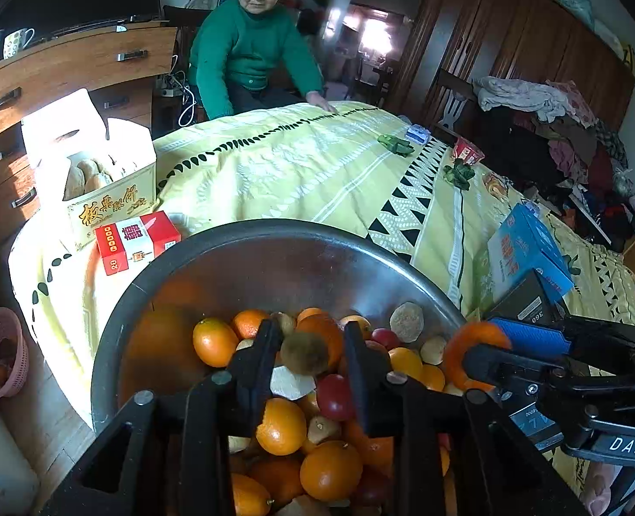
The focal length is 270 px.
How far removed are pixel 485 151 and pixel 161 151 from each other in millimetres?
1629

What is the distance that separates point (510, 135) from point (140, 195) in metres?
1.737

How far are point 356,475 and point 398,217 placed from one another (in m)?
0.423

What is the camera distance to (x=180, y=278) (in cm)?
15.9

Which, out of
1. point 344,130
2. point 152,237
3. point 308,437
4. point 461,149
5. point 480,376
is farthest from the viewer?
point 461,149

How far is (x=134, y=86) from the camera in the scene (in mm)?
644

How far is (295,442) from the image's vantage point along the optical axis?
130mm

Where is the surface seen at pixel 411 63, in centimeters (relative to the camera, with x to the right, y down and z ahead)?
(72.5, -148.6, 153.8)

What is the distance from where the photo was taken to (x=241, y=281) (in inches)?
8.14

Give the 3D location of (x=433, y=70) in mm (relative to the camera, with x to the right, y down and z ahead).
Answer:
(877, -1415, 1503)

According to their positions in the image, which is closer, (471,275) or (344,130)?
(471,275)

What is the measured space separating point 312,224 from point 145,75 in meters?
0.880

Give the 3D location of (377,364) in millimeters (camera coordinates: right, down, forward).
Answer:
(21, 37, 86)

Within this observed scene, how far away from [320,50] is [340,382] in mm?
2414

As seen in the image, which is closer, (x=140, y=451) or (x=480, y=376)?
(x=140, y=451)

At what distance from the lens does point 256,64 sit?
877 mm

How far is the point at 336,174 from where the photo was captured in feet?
1.611

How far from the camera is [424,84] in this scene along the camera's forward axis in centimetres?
159.9

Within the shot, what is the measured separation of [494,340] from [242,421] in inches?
5.24

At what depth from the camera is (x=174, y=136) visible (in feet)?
1.375

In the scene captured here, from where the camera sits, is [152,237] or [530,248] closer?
[152,237]

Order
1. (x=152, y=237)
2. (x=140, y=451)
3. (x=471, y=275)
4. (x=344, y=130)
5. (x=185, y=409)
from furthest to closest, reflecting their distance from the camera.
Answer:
(x=344, y=130), (x=471, y=275), (x=152, y=237), (x=185, y=409), (x=140, y=451)

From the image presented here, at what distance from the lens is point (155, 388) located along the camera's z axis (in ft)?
0.414
